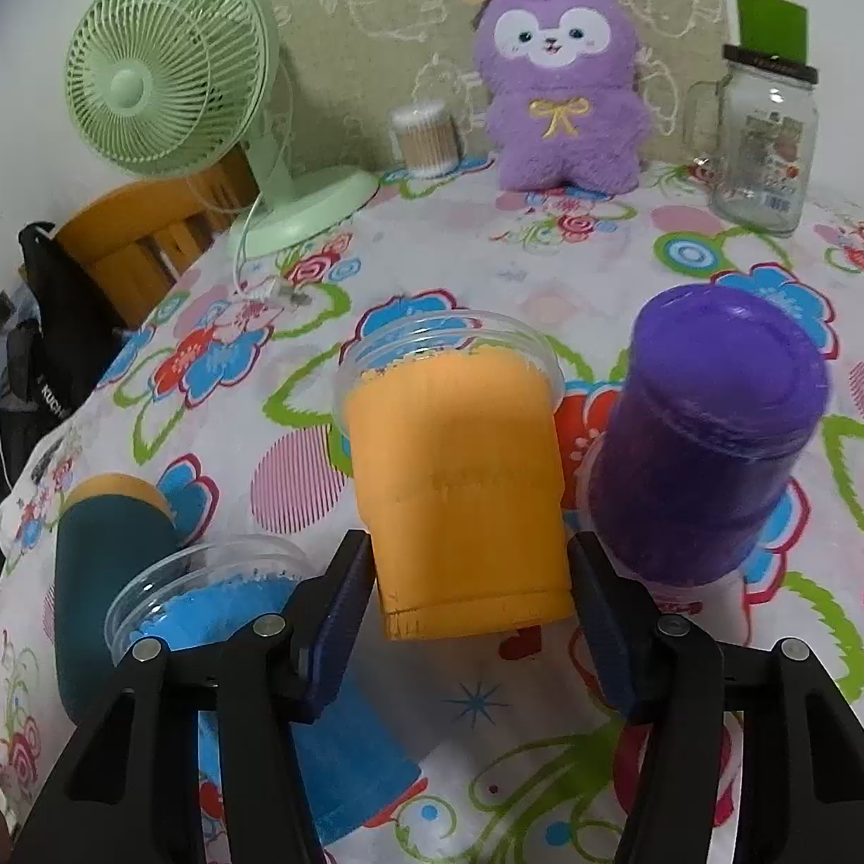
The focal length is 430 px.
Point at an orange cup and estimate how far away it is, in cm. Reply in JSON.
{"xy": [456, 485], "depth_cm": 10.2}
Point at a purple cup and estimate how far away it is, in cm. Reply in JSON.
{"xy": [713, 436], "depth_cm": 8.0}
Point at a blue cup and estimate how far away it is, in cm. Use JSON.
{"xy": [347, 758], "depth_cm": 8.0}
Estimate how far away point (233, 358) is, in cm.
25.5
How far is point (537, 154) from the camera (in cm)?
28.4
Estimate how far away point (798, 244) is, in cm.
23.1
